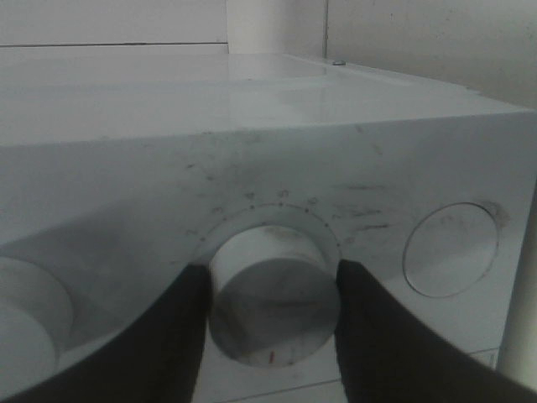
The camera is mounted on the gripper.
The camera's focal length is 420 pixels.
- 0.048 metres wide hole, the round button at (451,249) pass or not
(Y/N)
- Y
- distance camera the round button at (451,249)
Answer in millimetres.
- Depth: 140 millimetres.
